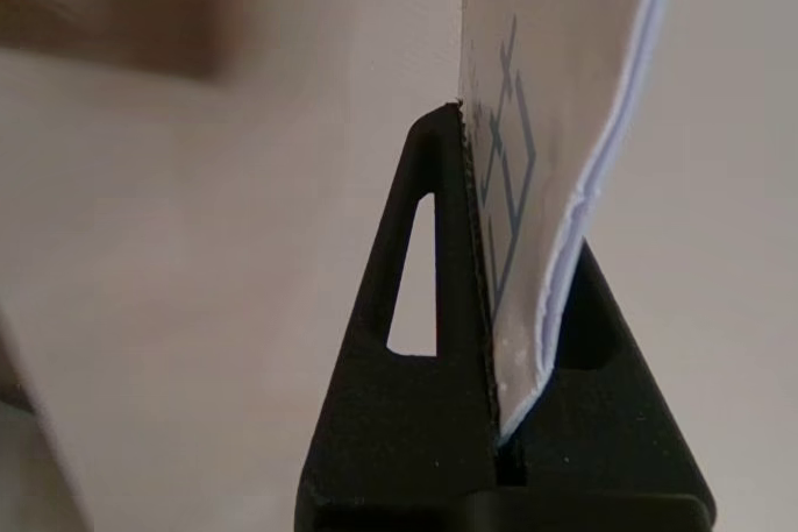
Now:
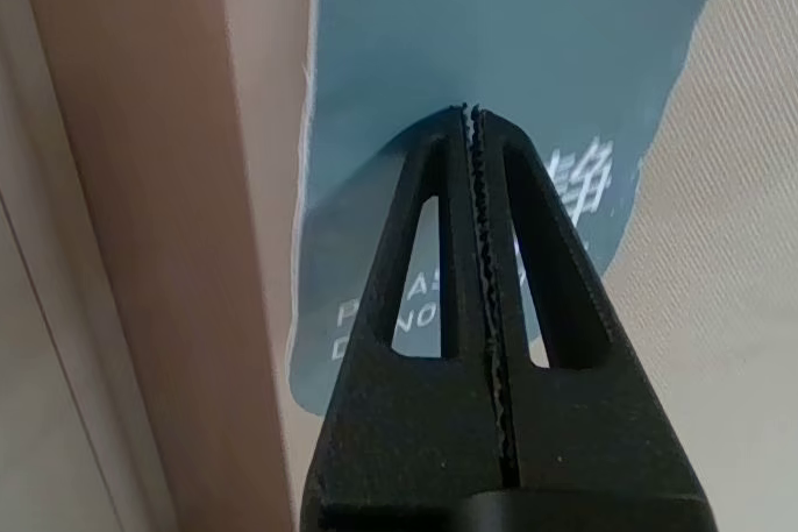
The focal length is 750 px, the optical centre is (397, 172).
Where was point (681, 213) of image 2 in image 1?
[356, 16]
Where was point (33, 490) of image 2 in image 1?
out of view
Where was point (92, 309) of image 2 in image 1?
out of view
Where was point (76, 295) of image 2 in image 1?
out of view
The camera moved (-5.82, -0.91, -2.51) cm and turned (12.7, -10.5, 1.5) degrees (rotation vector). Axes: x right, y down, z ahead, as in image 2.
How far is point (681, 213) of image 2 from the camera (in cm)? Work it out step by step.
Same point in image 1: (356, 16)
Lens distortion: small
Without the rotation = (356, 16) rotated by (-12.7, 10.5, -1.5) degrees = (492, 184)
Parallax in x = 492 - 681 = -189 px
Pixels from centre = 492 - 397 = 95 px
Depth = (focal length * move right - pixels from centre * move ahead) / parallax = (750 * (-5.82) - 95 * (-2.51)) / (-189) = (-4365 - (-238.45)) / (-189) = -4126.55 / (-189) = 21.8 cm
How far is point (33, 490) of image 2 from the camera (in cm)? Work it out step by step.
Same point in image 1: out of view, so can't triangulate
Depth ≈ 60.6 cm
